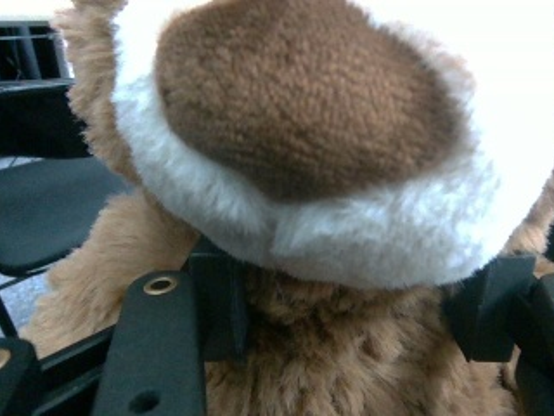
Which object, the surface at (390,385) or the white muzzle at (328,240), has more distance to the camera? -> The surface at (390,385)
how far away is the bear at (127,271) from the camera in this shot -> 3.8 inches
which is deeper the surface at (25,316) or the surface at (494,217) -> The surface at (25,316)
